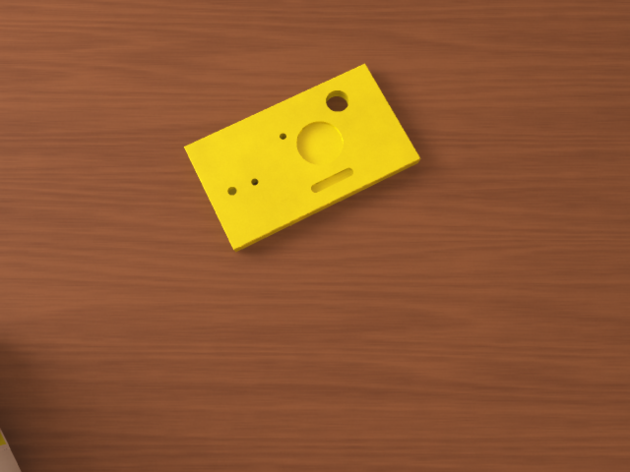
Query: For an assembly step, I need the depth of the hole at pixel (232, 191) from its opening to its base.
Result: 5 millimeters
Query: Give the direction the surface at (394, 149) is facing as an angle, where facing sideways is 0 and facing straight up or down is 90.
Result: 90°
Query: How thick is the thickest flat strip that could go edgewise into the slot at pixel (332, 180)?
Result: 7 millimeters
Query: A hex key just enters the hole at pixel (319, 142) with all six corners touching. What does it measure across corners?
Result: 36 millimeters
